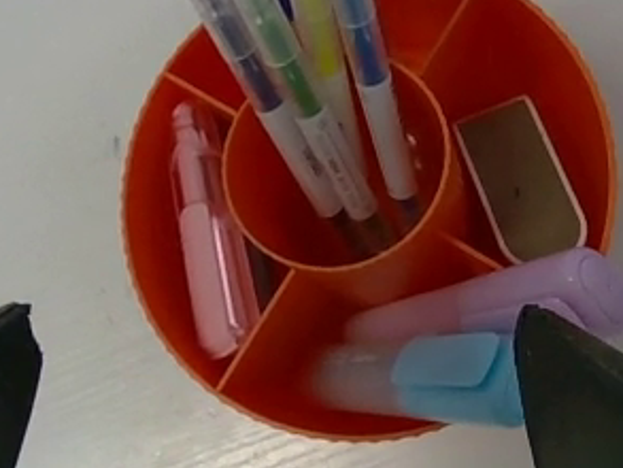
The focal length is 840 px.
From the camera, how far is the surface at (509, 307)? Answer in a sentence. Looking through the camera, the surface at (509, 307) is about 210 mm away.
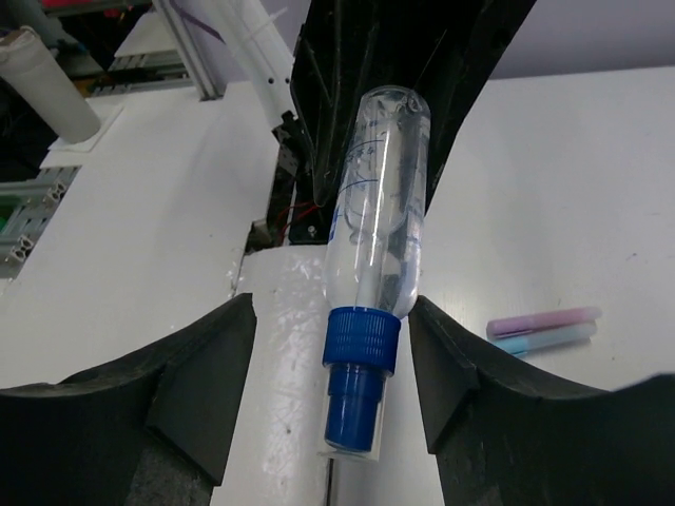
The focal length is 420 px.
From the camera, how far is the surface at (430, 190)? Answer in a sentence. Looking through the camera, the surface at (430, 190) is about 173 mm away.
